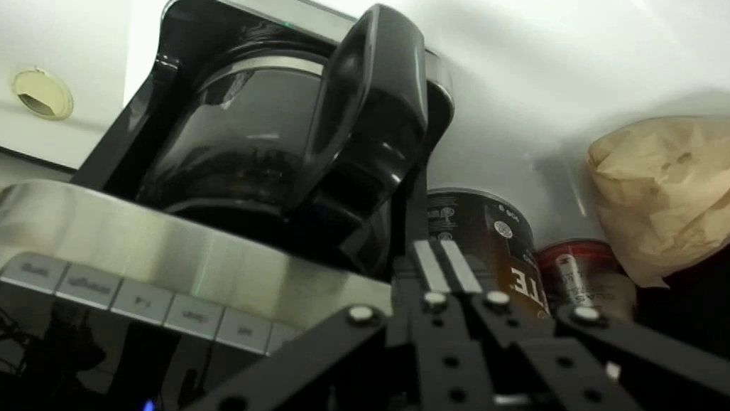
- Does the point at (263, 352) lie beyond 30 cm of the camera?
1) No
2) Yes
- 1) No
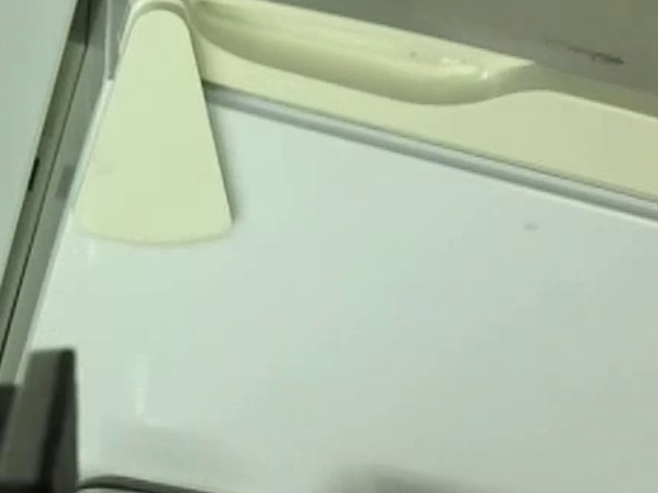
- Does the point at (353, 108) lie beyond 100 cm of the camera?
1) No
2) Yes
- 1) No
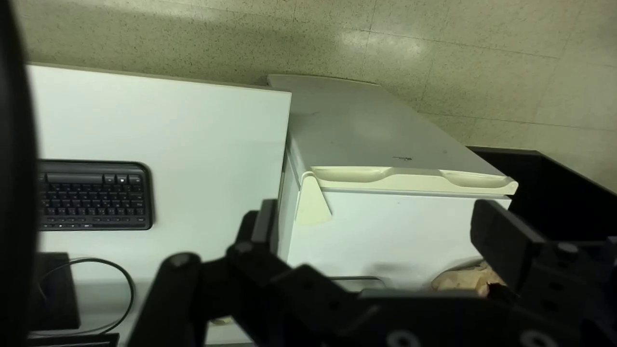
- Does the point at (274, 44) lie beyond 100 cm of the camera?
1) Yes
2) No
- 1) Yes
